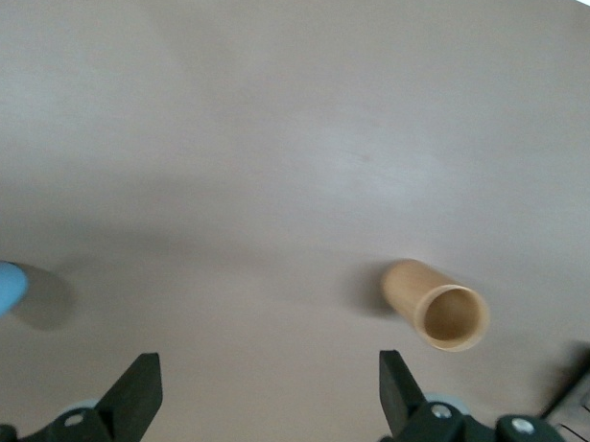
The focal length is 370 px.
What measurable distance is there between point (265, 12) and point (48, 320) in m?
0.506

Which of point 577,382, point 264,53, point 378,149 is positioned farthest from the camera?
point 577,382

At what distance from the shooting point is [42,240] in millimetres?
491

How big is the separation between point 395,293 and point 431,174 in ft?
0.571

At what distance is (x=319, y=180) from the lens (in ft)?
1.672

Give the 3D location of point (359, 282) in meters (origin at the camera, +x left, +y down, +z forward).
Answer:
(-0.093, 0.089, 0.536)

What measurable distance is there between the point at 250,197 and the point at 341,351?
10.38 inches

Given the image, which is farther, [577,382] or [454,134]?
[577,382]

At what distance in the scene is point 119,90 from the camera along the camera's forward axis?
0.471 meters

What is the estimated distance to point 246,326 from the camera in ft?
1.744

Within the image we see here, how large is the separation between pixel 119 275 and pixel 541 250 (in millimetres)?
612

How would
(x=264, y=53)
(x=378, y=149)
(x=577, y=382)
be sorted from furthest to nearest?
(x=577, y=382), (x=378, y=149), (x=264, y=53)

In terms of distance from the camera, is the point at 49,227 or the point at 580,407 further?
the point at 580,407

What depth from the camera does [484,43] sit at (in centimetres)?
50.0

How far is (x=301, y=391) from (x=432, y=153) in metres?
0.396

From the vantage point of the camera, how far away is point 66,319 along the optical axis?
1.671 ft

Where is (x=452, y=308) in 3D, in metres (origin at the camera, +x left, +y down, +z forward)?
(-0.206, 0.115, 0.484)

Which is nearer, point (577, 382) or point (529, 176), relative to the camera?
point (529, 176)

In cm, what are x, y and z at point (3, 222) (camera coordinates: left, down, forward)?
(38.3, 0.3, 48.4)

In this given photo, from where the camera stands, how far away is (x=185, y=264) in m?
0.511

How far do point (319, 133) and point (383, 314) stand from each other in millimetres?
277

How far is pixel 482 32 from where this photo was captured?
19.57 inches

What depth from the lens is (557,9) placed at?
1.641 ft
